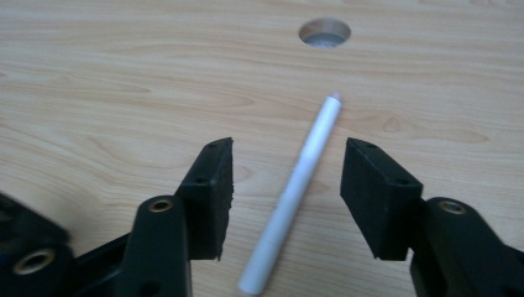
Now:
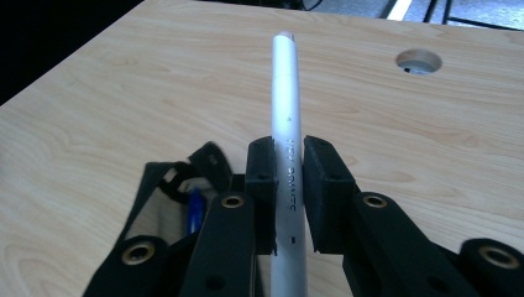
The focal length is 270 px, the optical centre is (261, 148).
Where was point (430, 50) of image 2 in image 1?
[337, 18]
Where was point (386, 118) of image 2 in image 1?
[288, 106]
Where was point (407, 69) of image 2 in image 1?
[311, 43]
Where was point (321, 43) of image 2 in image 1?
[211, 22]
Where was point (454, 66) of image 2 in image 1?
[364, 34]
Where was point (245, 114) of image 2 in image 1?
[103, 125]
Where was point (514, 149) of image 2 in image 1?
[441, 127]
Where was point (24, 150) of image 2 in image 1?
out of view
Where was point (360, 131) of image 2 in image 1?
[256, 129]
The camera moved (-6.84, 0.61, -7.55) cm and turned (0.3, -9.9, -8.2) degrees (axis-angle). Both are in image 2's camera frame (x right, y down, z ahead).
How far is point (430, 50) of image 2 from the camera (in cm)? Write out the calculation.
In image 1: (337, 18)
Lens distortion: small
Corrected for the turn = (337, 18) rotated by (-0.3, 9.9, 8.2) degrees = (410, 27)
Shift in y = 27 - 50 = -23 px
Pixels from centre = 27 - 148 = -121 px
Depth = (focal length · move down - pixels from centre · move ahead) / shift = (270 · 0.61 - (-121) · (-7.55)) / (-23) = (164.7 - 913.55) / (-23) = -748.85 / (-23) = 32.6 cm
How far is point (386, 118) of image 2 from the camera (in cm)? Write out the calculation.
In image 1: (288, 106)
Lens distortion: small
Corrected for the turn = (288, 106) rotated by (-0.3, 9.9, 8.2) degrees = (342, 114)
Shift in x = 342 - 386 = -44 px
Pixels from centre = 342 - 261 = 81 px
Depth = (focal length · move right - pixels from centre · move ahead) / shift = (270 · (-6.84) - 81 · (-7.55)) / (-44) = (-1846.8 - (-611.55)) / (-44) = -1235.25 / (-44) = 28.1 cm
